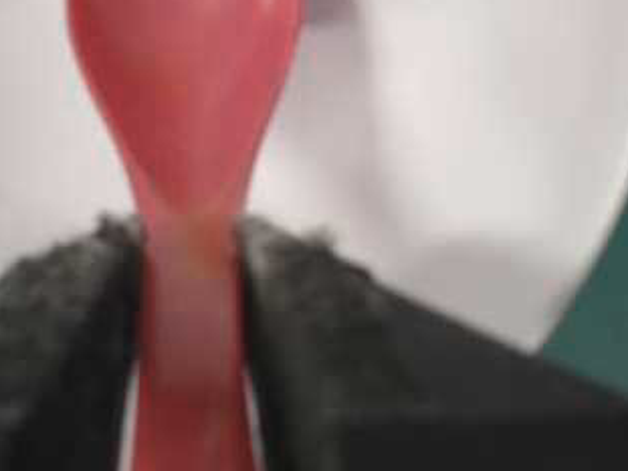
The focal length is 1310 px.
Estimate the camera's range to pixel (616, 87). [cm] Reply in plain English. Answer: The camera sees pixel (616, 87) at a depth of 17.5 centimetres.
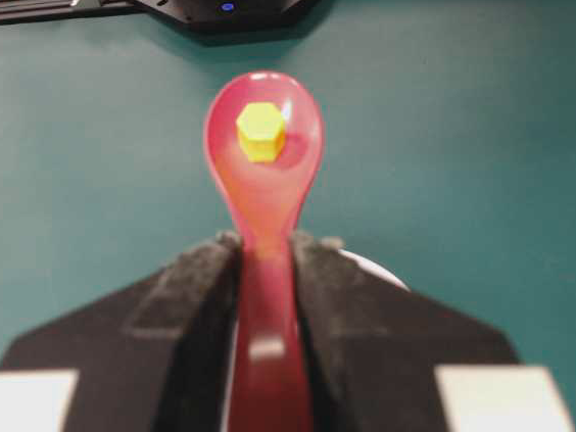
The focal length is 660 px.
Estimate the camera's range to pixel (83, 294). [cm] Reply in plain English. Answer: The camera sees pixel (83, 294) at a depth of 42.7 centimetres.
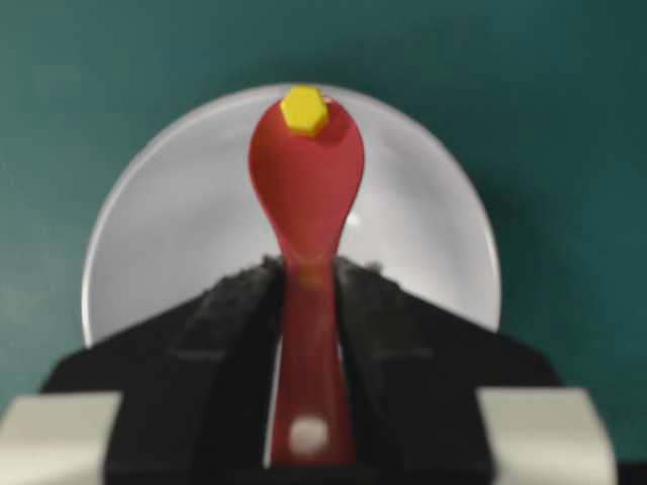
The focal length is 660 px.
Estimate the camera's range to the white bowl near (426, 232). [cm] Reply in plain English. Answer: The camera sees the white bowl near (426, 232) at a depth of 26.5 centimetres.
